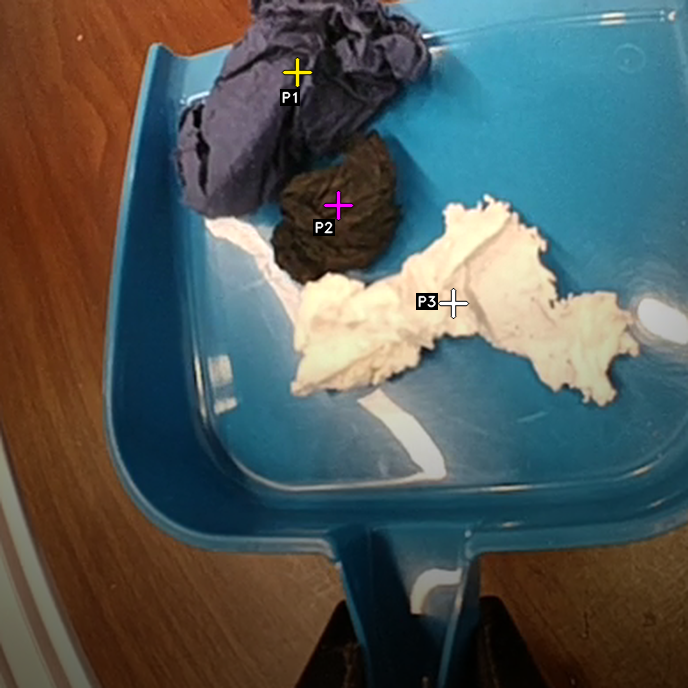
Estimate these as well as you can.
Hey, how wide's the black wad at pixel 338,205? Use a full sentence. The black wad at pixel 338,205 has a width of 2.2 centimeters.
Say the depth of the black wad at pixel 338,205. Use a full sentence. The photo places the black wad at pixel 338,205 at a depth of 10.3 centimeters.
